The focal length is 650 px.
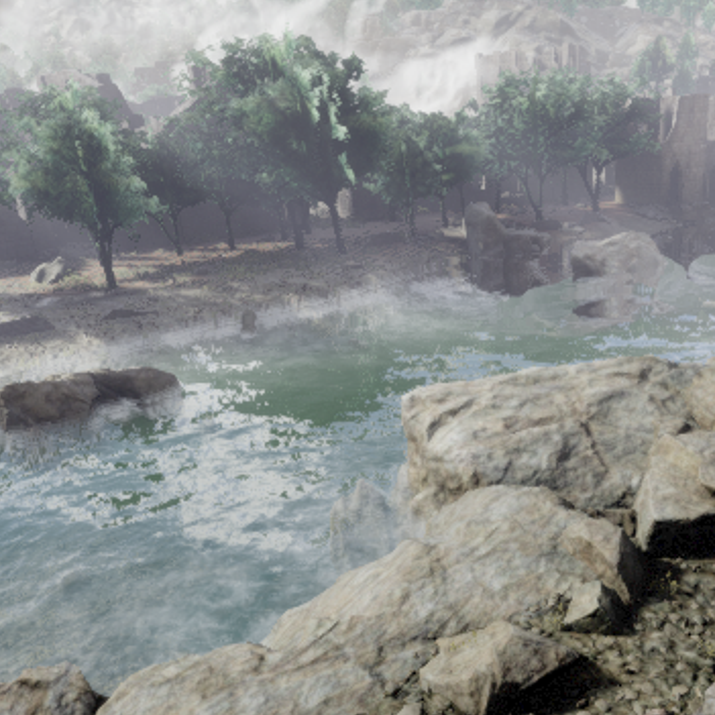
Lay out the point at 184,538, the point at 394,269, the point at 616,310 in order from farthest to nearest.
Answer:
the point at 394,269 → the point at 616,310 → the point at 184,538

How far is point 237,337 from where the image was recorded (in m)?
29.8

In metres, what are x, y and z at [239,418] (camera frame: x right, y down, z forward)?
(-3.81, 2.06, 22.81)

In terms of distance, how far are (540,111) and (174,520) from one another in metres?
44.1

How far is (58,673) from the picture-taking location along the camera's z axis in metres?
9.00

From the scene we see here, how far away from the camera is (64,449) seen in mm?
19965

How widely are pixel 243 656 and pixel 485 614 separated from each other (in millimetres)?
3195

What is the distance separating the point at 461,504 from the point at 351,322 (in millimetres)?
19835

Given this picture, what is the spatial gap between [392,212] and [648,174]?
25.3m

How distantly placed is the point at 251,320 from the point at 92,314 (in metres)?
6.79

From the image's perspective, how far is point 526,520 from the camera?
10327 mm

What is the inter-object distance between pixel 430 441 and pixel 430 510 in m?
1.47

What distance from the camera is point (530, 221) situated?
54205 mm

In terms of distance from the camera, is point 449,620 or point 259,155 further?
point 259,155

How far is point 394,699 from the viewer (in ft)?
24.7

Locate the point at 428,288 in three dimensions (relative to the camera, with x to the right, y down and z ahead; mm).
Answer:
(4306, -4009, 37381)

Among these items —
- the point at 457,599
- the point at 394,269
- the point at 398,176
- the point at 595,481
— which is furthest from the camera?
the point at 398,176

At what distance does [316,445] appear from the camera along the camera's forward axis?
67.1 ft

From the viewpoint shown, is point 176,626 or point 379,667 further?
point 176,626

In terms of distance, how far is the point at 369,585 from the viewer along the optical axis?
973 cm

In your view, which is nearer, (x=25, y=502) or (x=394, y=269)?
(x=25, y=502)

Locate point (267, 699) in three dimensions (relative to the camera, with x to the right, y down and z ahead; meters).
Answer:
(-1.00, 4.03, 7.88)

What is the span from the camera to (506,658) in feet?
23.1
